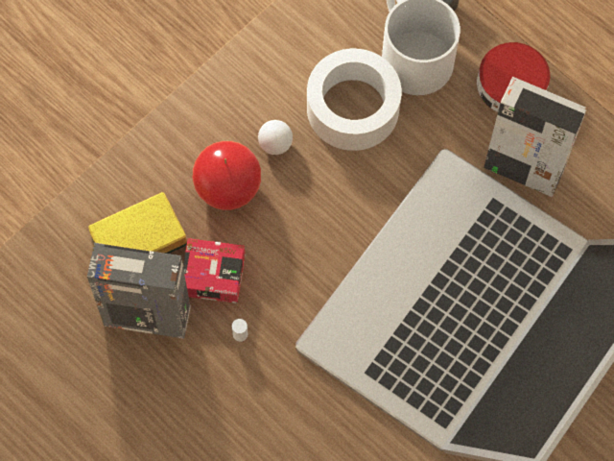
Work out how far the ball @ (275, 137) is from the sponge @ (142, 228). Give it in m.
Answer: Best guess: 0.19 meters.
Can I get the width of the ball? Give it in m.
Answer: Somewhere near 0.04 meters.
